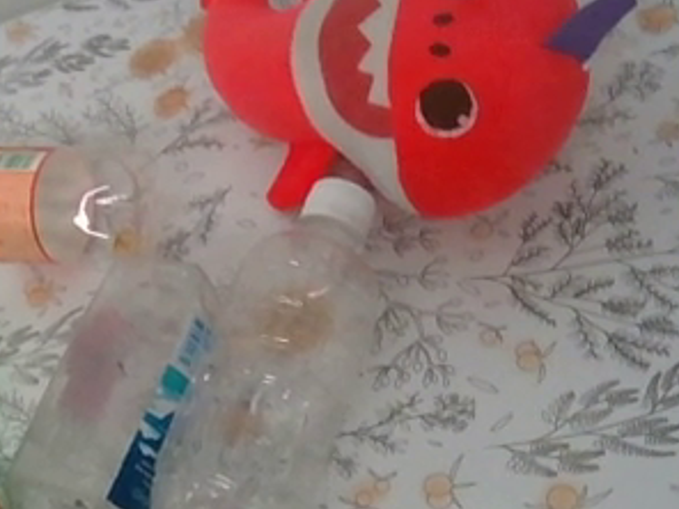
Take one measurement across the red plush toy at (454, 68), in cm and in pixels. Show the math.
Actual size ≈ 17.5 cm
Endpoints: (224, 96), (593, 52)
Apparent size = sqrt((593 - 224)^2 + (96 - 52)^2) = 372 px
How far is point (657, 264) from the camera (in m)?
0.383
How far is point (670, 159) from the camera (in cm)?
40.4
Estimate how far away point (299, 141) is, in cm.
43.3
